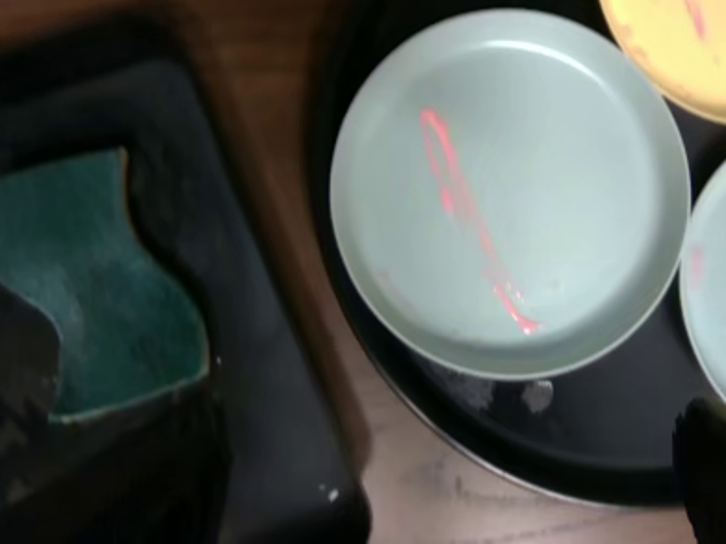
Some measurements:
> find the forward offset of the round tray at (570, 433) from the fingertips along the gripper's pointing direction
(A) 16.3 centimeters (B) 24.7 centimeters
A
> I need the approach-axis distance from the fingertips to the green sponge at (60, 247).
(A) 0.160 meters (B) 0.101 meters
A
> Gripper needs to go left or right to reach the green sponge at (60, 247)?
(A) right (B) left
B
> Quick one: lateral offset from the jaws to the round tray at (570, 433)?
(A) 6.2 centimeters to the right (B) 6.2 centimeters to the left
A
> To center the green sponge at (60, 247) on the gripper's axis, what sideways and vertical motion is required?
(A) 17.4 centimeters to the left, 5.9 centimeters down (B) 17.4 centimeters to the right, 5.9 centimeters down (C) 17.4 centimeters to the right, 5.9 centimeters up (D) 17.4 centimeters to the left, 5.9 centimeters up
A
